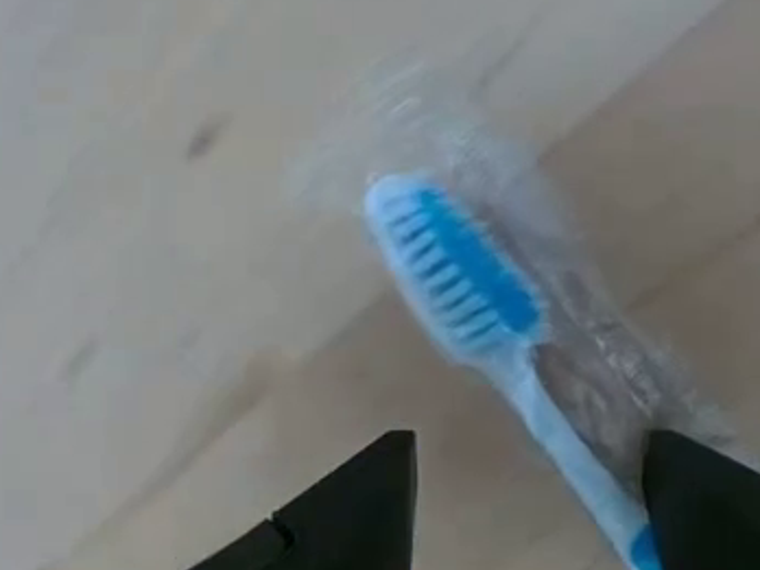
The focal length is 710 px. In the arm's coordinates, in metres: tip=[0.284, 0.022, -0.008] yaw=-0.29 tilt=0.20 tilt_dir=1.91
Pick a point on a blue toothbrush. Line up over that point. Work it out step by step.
Blue toothbrush: at (509, 376)
Where the gripper would land: (527, 451)
Offset right in the image ≈ -0.004 m
Offset up in the image ≈ 0.012 m
Image right, in the arm's axes = (cos(yaw), sin(yaw)) = (cos(-0.29), sin(-0.29)) = (0.958, -0.286)
Image up, in the arm's axes = (-sin(yaw), cos(yaw)) = (0.286, 0.958)
Move = offset right × image right + offset up × image up = -0.004 × (0.958, -0.286) + 0.012 × (0.286, 0.958) = (0.000, 0.013) m
New position = tip + move = (0.284, 0.022) + (0.000, 0.013) = (0.284, 0.035) m
Distance to move = √(0.000² + 0.013²) = 0.013 m
Lined up before the move (within 0.02 m)? 0.013 < 0.02, so yes
